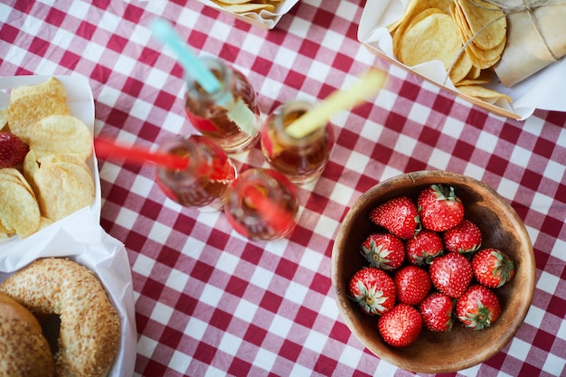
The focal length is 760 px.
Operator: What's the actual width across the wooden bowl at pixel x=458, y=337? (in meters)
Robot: 0.168
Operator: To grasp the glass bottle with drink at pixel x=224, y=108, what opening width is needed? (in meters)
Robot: 0.055
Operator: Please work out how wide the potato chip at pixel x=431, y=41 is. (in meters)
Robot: 0.049
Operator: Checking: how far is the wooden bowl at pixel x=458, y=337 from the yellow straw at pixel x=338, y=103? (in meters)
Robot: 0.250
